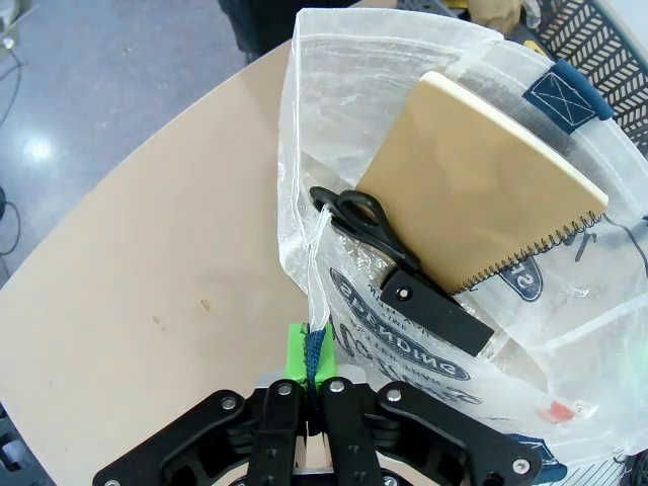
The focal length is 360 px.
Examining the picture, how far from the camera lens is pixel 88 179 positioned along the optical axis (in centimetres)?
130.5

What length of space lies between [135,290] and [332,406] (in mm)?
334

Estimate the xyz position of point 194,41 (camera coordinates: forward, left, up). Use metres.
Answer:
(1.334, 0.599, 0.965)

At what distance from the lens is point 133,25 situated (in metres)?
1.326

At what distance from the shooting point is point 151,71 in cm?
132.4

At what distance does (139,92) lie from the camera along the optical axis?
4.330ft

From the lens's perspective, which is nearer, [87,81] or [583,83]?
[583,83]

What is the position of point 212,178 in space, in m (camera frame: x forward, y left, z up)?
(0.366, 0.125, 0.086)

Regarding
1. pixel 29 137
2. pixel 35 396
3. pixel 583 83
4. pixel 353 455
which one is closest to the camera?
pixel 353 455

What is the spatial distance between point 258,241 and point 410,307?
0.546 feet

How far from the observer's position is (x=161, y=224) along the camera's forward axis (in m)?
0.362

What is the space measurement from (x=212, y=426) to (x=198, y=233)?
0.299 m

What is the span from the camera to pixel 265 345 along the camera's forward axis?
36.1 cm

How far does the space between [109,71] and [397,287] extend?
1737mm

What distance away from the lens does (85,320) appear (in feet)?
1.163

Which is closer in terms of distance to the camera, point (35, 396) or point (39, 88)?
point (35, 396)

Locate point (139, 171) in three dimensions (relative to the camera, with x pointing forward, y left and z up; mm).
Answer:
(363, 214, 99)

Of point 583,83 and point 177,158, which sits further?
point 177,158

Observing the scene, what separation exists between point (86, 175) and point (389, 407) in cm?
166.3

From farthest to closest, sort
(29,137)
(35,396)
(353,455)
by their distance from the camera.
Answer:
(29,137) → (35,396) → (353,455)

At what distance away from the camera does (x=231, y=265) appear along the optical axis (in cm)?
36.3

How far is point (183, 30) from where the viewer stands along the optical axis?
1.334 m

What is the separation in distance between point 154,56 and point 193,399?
1.575m
